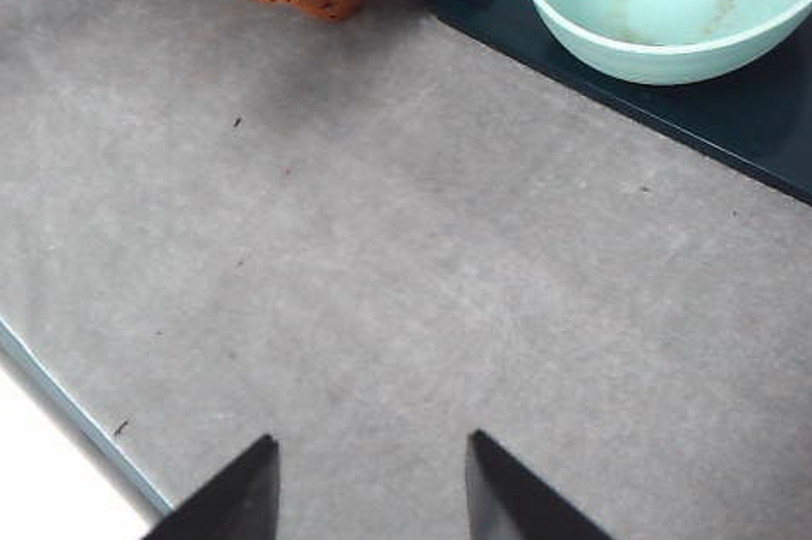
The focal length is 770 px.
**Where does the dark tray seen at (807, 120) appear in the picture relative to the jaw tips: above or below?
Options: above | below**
above

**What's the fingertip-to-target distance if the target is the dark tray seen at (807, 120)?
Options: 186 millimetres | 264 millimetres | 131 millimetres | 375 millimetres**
264 millimetres

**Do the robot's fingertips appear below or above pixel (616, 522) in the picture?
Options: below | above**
above

